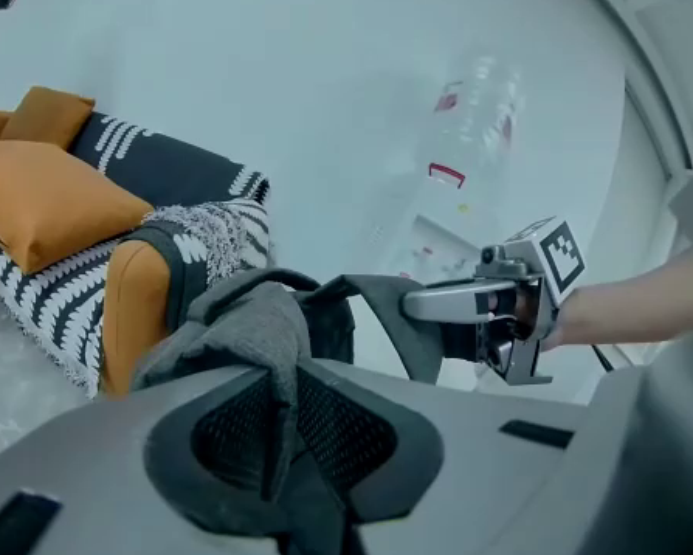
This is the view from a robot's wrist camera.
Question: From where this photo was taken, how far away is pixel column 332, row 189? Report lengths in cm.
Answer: The camera is 85cm from pixel column 332, row 189.

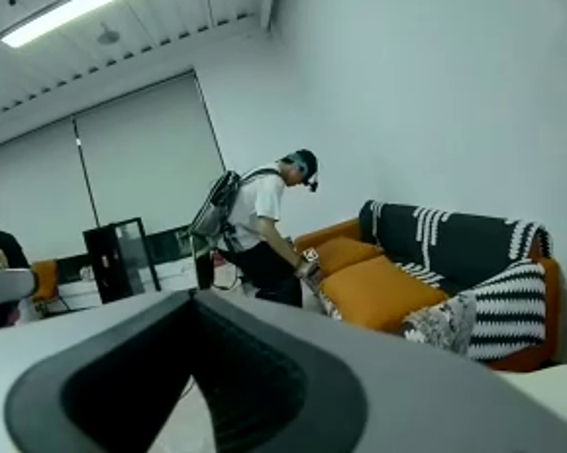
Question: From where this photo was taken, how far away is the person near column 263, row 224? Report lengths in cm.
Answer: The camera is 173cm from the person near column 263, row 224.

